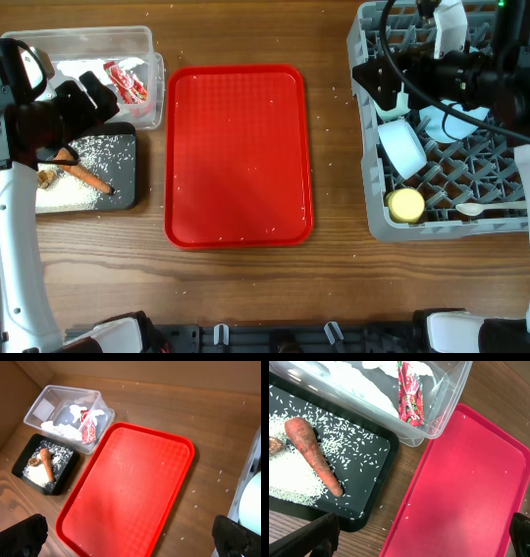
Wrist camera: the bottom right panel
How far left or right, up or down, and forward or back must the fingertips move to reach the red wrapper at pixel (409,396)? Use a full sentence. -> The TCP reaches the red wrapper at pixel (409,396) after a tool-frame translation of 3 centimeters to the left, 3 centimeters up and 30 centimeters forward.
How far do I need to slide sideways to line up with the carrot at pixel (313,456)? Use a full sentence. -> The lateral move that lines the hand up with the carrot at pixel (313,456) is 18 centimeters to the left.
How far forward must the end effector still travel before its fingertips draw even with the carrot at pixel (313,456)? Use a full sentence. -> Depth-wise, along the approach, the carrot at pixel (313,456) lies in front of the fingers by 19 centimeters.
